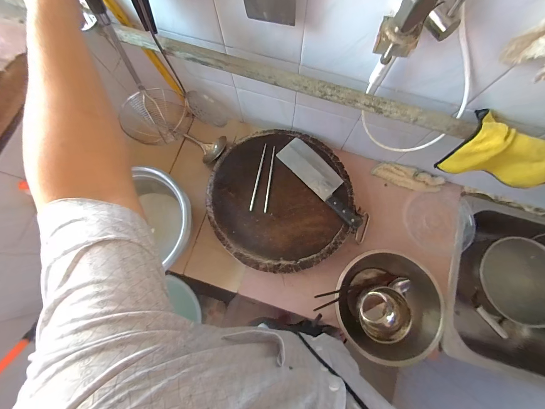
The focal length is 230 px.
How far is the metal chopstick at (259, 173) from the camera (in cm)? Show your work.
Opposite edges: (265, 143), (250, 211)
Actual span: about 18.1 cm
Span in the image = sqrt((265 - 250)^2 + (211 - 143)^2) = 70 px
Distance from the camera = focal length * actual span / span in the image = 230 * 18.1 / 70 = 59.5 cm
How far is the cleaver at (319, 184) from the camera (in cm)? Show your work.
Opposite edges: (283, 147), (362, 223)
Actual span: about 27.8 cm
Span in the image = sqrt((362 - 283)^2 + (223 - 147)^2) = 110 px
Distance from the camera = focal length * actual span / span in the image = 230 * 27.8 / 110 = 58.1 cm
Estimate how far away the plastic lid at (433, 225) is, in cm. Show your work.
Opposite edges: (403, 221), (474, 221)
Actual span: about 18.8 cm
Span in the image = 474 - 403 = 71 px
Distance from the camera = focal length * actual span / span in the image = 230 * 18.8 / 71 = 60.9 cm
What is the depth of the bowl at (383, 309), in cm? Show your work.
Opposite edges: (391, 251), (391, 366)
Actual span: about 26.5 cm
Span in the image = 366 - 251 = 115 px
Distance from the camera = focal length * actual span / span in the image = 230 * 26.5 / 115 = 53.0 cm
